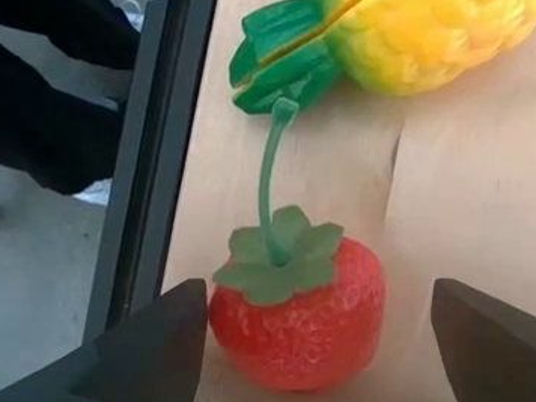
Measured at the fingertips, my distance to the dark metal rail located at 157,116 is 72 millimetres.
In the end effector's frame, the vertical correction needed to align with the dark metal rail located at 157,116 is 32 millimetres up.
